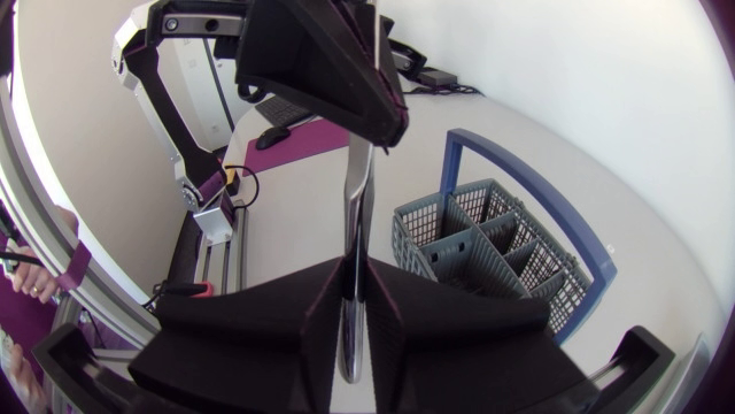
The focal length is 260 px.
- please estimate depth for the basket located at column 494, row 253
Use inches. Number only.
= 9.1
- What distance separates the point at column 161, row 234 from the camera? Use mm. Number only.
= 1434
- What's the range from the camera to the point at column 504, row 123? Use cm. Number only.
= 70.2
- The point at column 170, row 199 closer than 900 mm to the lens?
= no
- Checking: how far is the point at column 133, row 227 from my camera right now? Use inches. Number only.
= 46.2
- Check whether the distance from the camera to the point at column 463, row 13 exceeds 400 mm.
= yes
